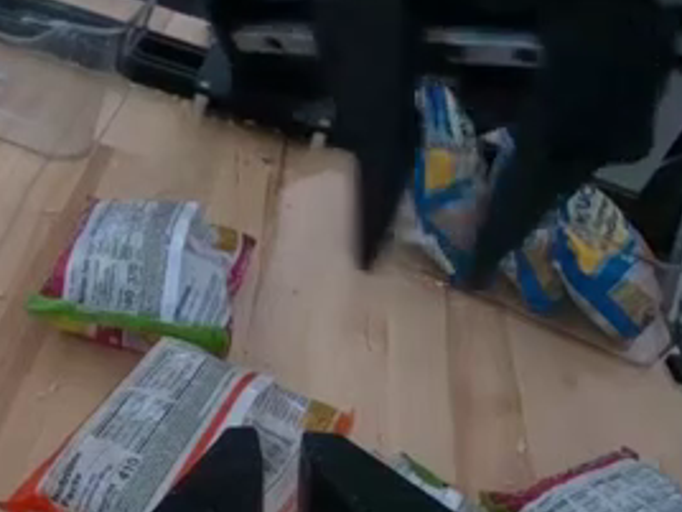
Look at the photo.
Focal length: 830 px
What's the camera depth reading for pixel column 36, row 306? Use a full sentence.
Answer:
From the lens, pixel column 36, row 306 is about 42.9 centimeters away.
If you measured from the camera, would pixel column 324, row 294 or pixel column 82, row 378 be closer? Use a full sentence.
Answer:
Of pixel column 324, row 294 and pixel column 82, row 378, the camera is closer to pixel column 82, row 378.
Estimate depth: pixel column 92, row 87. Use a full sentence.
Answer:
The distance between the lens and pixel column 92, row 87 is 67.8 centimeters.
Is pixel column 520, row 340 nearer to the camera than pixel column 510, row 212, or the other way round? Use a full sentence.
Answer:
Comparing pixel column 510, row 212 and pixel column 520, row 340, the smaller distance from the camera belongs to pixel column 510, row 212.
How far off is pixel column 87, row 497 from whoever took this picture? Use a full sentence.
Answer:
From where the picture was taken, pixel column 87, row 497 is about 34.2 centimeters away.
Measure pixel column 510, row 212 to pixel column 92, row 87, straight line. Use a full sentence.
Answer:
In the real scene, pixel column 510, row 212 and pixel column 92, row 87 are separated by 52.1 centimeters, point to point.
